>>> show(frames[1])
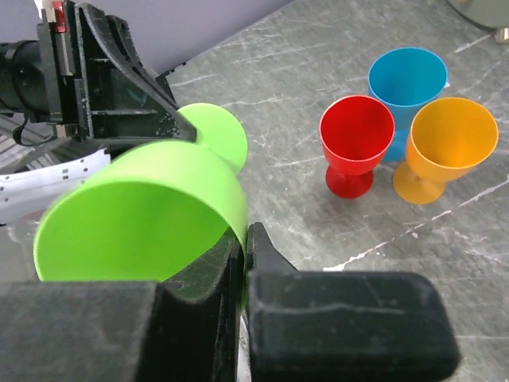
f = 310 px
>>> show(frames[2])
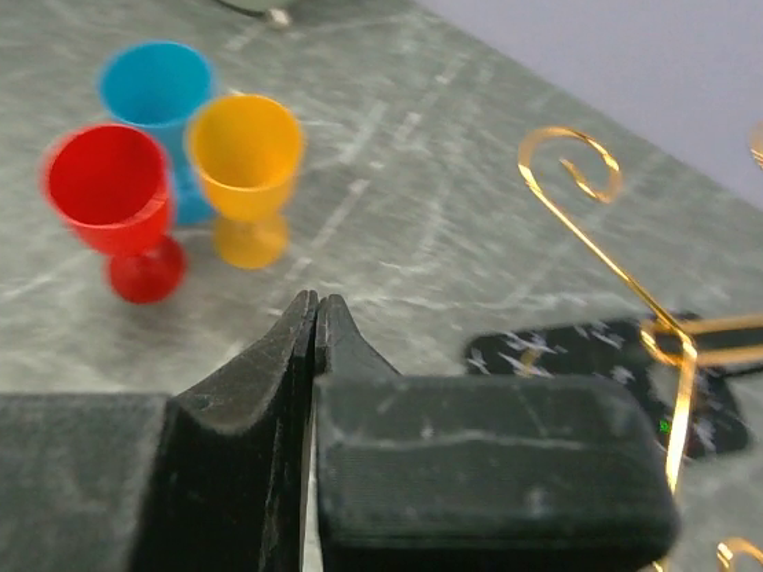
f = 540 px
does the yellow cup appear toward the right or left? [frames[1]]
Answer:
right
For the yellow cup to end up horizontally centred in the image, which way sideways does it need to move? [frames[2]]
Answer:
right
